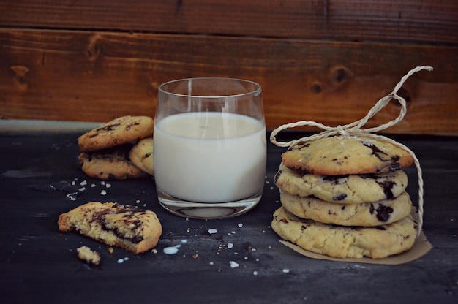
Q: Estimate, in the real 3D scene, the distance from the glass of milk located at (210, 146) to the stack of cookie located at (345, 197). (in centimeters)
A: ~10.4 centimeters
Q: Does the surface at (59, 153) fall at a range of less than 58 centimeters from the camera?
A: No
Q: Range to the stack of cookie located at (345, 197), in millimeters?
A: Roughly 524 millimeters.
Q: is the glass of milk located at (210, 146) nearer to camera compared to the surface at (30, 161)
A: Yes
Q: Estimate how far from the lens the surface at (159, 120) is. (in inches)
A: The camera is 23.4 inches from the surface at (159, 120).
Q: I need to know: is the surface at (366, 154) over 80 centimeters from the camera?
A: No
